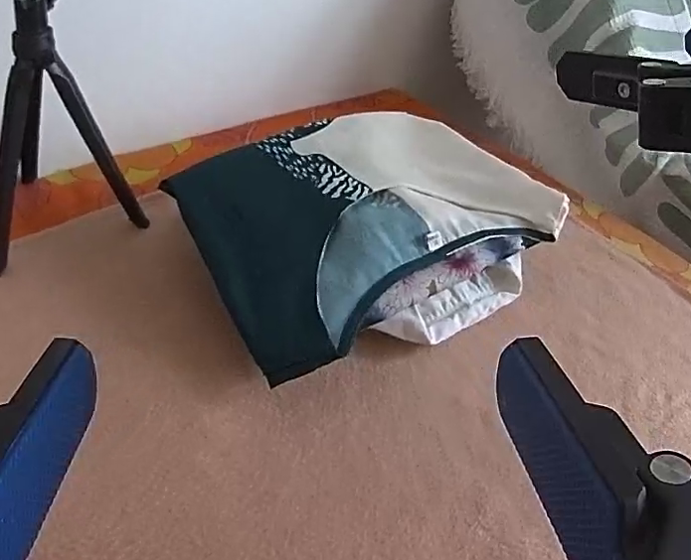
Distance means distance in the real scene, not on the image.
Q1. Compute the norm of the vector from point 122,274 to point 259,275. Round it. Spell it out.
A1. eleven centimetres

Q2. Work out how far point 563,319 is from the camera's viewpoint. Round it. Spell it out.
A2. forty-four centimetres

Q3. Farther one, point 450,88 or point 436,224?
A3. point 450,88

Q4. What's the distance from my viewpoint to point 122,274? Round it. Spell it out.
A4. forty-two centimetres

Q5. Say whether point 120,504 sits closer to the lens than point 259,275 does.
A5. yes

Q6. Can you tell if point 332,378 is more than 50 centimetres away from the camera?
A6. no

